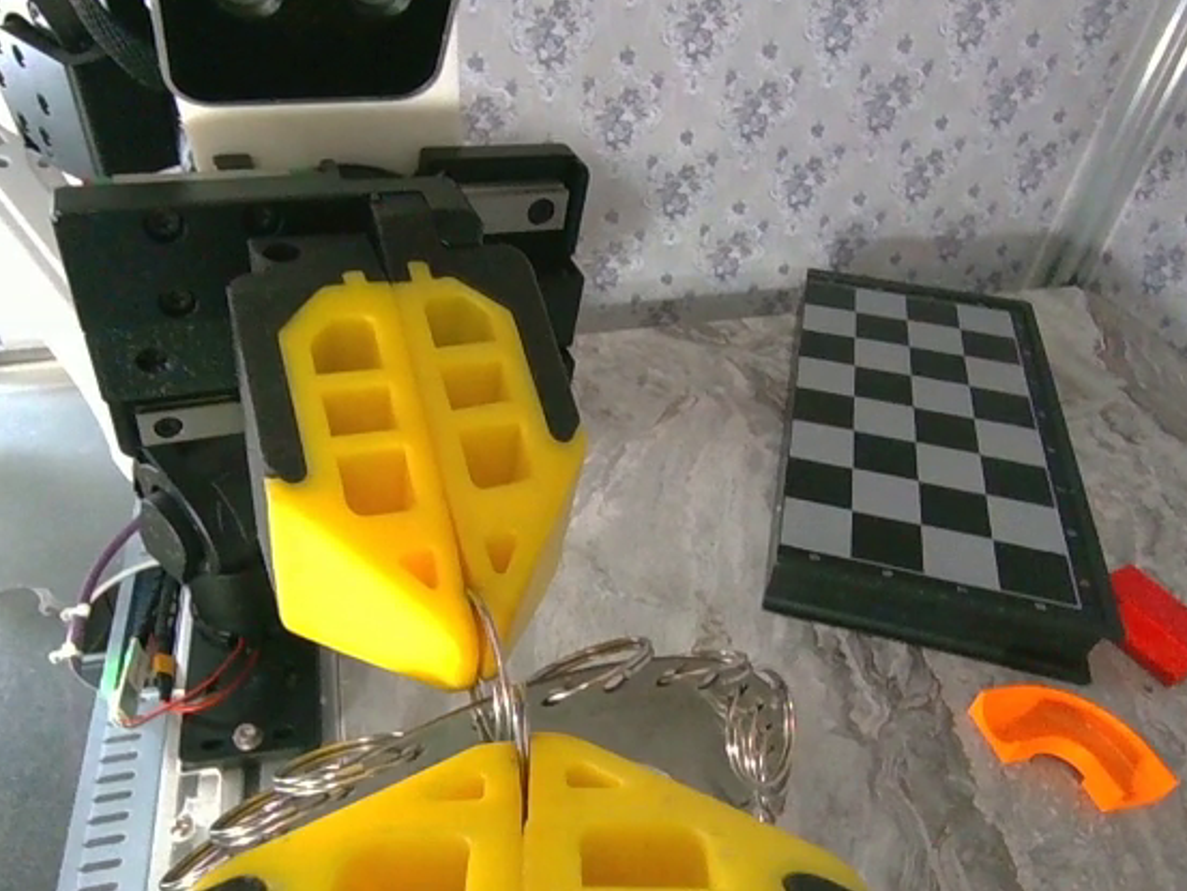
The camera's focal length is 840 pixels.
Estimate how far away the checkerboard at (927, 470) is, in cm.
50.6
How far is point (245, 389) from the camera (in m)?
0.128
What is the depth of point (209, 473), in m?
0.373
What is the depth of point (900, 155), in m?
0.732
